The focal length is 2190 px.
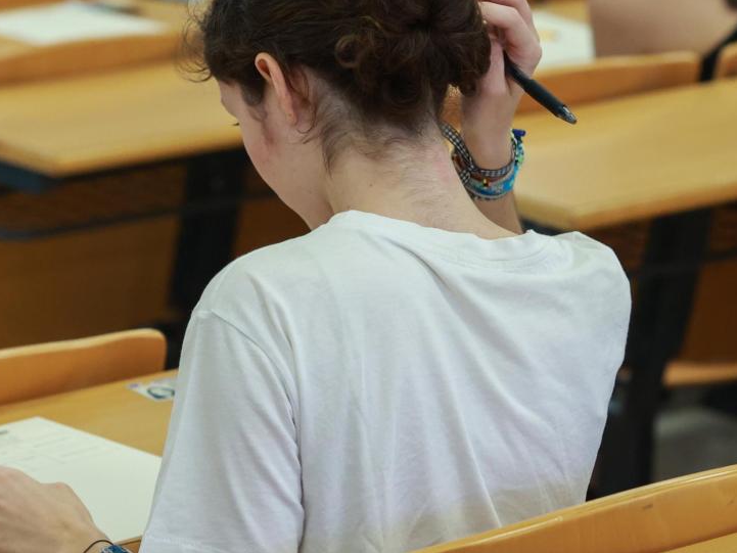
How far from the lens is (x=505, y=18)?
2.07m

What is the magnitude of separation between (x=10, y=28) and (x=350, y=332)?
243cm

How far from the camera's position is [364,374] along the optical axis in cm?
176

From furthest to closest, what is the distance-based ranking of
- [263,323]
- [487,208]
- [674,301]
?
[674,301] → [487,208] → [263,323]

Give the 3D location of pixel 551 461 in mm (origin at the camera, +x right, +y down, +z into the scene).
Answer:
(159, 160, 1906)

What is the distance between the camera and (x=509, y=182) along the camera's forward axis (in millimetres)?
2150

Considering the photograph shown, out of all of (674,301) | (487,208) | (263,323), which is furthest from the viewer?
(674,301)

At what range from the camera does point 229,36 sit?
1862mm

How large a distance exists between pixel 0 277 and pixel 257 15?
1.85m

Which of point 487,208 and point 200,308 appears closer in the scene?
point 200,308

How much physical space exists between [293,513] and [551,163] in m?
1.31

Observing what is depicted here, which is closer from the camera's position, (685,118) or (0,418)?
(0,418)

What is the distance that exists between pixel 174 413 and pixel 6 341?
1.93 m

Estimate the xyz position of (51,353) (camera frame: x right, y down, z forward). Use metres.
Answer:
(-0.33, 0.08, 2.30)

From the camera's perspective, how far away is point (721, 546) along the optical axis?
187 centimetres

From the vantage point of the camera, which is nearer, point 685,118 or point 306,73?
point 306,73

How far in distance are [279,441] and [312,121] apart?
0.93 feet

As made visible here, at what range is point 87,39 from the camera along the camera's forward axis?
3.65 metres

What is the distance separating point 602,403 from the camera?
194 cm

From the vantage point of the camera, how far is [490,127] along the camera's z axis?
2099mm

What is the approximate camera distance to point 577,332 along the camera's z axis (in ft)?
6.20

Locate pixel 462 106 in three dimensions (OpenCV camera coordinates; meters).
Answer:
(0.09, -0.16, 2.09)

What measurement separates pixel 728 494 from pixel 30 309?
1959mm
